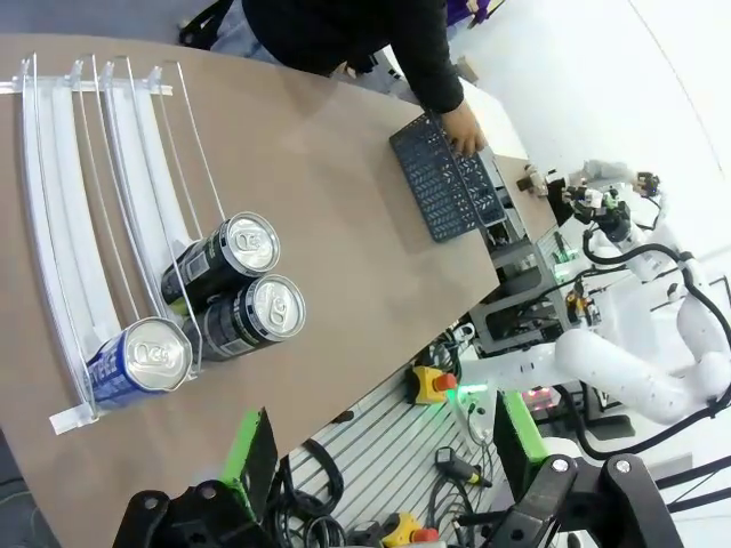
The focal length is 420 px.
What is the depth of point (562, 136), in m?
3.950
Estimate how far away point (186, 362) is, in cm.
26.1
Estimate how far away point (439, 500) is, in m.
0.849
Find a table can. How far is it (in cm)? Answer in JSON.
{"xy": [259, 316], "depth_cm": 32.0}
